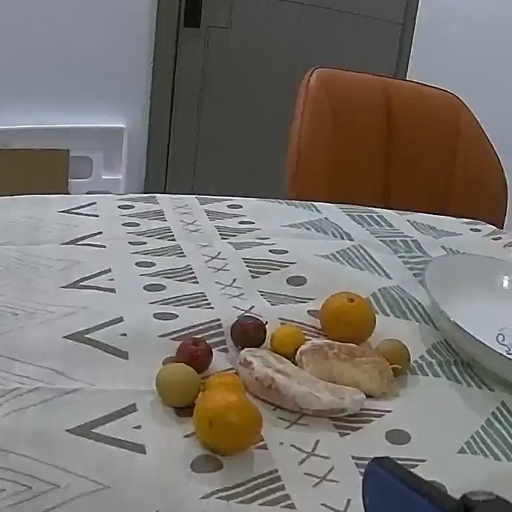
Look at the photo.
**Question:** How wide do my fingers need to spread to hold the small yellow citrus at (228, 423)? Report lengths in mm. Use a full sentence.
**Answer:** The real-world width of the small yellow citrus at (228, 423) is close to 35 millimetres.

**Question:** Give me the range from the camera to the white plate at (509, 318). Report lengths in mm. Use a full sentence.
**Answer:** From the viewpoint of this photo, the white plate at (509, 318) is 456 millimetres away.

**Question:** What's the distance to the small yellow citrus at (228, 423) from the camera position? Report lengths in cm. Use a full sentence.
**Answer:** The depth of the small yellow citrus at (228, 423) is 29.0 centimetres.

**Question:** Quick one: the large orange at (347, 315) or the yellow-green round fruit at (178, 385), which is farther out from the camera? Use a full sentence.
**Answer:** Of the yellow-green round fruit at (178, 385) and the large orange at (347, 315), the more distant from the viewpoint is the large orange.

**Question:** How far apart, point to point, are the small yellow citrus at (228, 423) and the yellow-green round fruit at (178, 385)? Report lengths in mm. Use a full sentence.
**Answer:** The distance separating the small yellow citrus at (228, 423) and the yellow-green round fruit at (178, 385) is roughly 48 millimetres.

